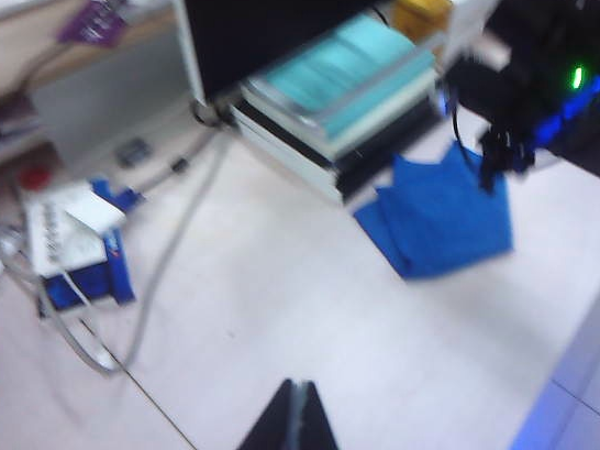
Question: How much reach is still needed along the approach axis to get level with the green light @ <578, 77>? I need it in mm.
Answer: 322 mm

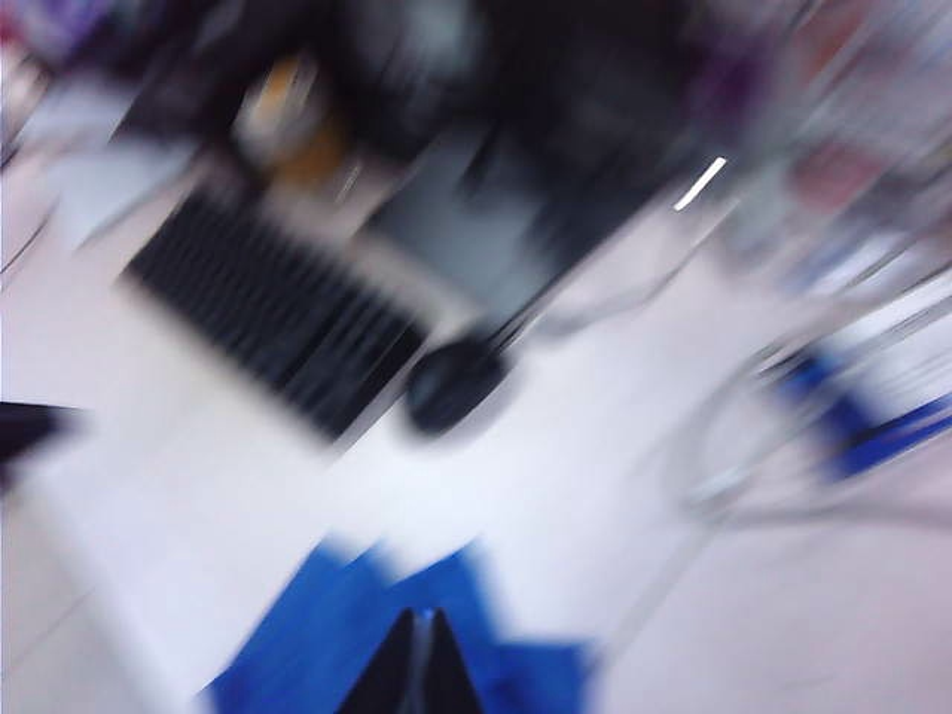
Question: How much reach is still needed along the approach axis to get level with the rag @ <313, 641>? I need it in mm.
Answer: 240 mm

